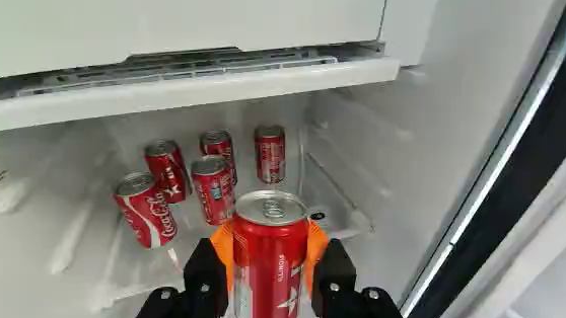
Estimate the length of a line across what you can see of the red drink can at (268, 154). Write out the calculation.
Actual size ≈ 5.9 cm
Opposite edges: (256, 154), (284, 154)
Apparent size = 284 - 256 = 28 px
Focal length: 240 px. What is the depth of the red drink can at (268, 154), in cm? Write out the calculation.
Distance from the camera = focal length × actual size / apparent size = 240 × 5.9 / 28 = 50.6 cm
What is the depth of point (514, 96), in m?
0.170
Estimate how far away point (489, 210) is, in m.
0.209
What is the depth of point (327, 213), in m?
0.455
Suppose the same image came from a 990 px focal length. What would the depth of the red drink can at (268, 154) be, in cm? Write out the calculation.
Distance from the camera = focal length × actual size / apparent size = 990 × 5.9 / 28 = 208.6 cm
